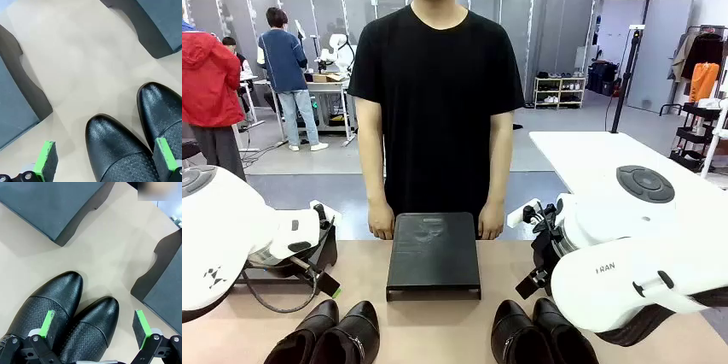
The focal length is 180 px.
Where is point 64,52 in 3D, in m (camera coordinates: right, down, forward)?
(-0.043, -0.062, 0.281)

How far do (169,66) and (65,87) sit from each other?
163 mm

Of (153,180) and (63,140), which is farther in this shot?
(63,140)

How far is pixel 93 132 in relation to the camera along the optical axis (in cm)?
21.6

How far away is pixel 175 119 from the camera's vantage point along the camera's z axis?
19.5cm

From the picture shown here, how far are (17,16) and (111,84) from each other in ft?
0.780

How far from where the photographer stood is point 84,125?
0.844 ft

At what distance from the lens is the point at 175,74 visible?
242 mm

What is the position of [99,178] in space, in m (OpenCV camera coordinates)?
(0.010, 0.114, 0.210)

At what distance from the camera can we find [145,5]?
0.616 ft

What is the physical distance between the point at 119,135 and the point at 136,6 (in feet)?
0.532

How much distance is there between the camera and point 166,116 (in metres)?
0.198

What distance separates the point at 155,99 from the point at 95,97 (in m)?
0.091

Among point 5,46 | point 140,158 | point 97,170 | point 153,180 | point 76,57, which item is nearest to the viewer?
point 153,180

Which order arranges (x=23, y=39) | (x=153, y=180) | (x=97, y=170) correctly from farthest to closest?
(x=23, y=39)
(x=97, y=170)
(x=153, y=180)

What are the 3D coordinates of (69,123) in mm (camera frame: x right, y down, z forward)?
(-33, 49, 262)

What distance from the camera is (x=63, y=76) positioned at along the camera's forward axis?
0.275 meters

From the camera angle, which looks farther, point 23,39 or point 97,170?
point 23,39

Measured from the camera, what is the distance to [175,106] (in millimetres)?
201

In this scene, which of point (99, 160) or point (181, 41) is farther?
point (99, 160)

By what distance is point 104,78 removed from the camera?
26.3cm

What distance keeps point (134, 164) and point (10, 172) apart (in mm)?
218

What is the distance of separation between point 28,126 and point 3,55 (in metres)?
0.099
